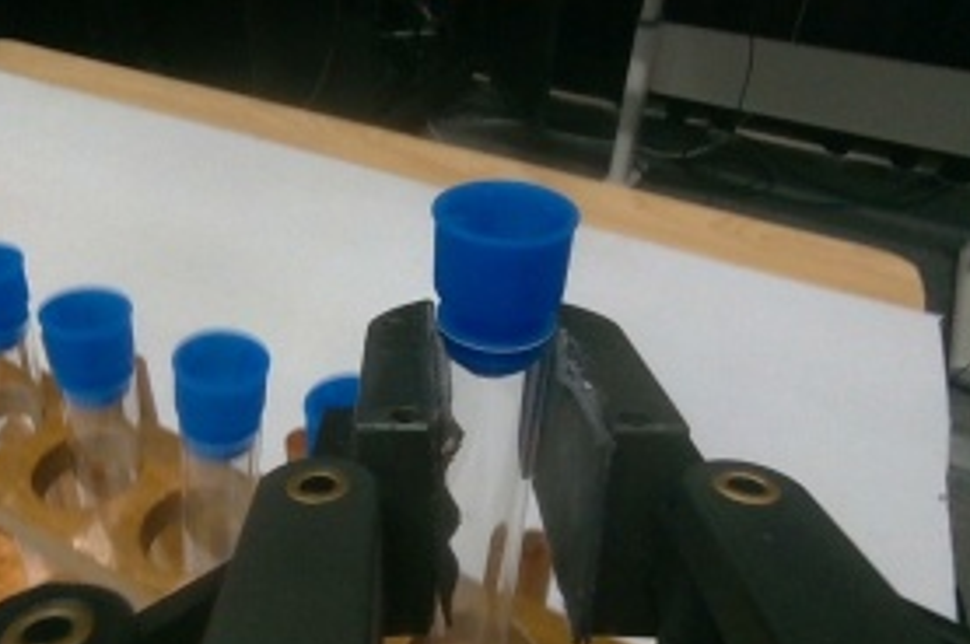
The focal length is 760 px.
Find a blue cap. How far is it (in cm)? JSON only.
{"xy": [502, 218], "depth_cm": 7.3}
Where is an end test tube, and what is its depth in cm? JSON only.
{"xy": [218, 358], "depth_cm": 13.3}
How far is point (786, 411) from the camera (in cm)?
30.4
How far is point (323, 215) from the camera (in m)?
0.426
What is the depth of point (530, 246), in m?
0.067
